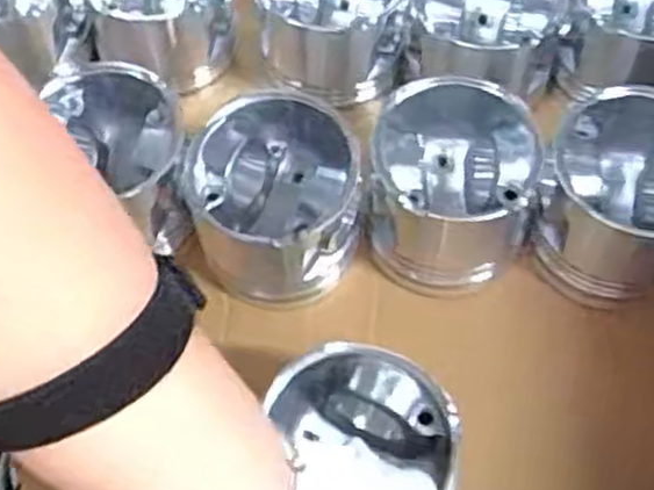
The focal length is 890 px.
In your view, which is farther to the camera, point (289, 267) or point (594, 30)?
point (594, 30)

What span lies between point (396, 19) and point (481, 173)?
117 mm

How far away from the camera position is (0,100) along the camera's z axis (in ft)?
0.784

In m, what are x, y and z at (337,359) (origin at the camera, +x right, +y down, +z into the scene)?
(0.005, 0.056, 0.438)

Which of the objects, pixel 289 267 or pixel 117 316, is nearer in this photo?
pixel 117 316

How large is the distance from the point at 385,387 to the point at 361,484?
6.4 cm

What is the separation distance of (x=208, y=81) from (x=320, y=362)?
0.255 m

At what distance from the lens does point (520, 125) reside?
0.493 metres

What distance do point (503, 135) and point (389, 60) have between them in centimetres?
11.8

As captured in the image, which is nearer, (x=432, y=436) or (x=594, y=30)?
(x=432, y=436)

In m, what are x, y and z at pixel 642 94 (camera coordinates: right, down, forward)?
(0.180, -0.086, 0.504)

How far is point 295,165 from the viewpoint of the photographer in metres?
0.537

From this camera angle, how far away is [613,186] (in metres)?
0.536

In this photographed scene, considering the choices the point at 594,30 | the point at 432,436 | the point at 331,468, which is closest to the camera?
the point at 331,468

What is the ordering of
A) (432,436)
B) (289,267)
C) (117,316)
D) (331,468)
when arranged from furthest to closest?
1. (289,267)
2. (432,436)
3. (331,468)
4. (117,316)

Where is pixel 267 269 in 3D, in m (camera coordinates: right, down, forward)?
(-0.034, 0.014, 0.507)

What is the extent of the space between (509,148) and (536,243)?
0.077m

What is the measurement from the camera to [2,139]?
236mm

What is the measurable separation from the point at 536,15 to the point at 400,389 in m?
0.258

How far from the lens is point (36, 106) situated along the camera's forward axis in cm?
25.4

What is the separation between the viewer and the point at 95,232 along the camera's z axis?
0.254 metres

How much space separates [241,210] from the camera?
513 millimetres

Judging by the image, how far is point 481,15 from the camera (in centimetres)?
59.8
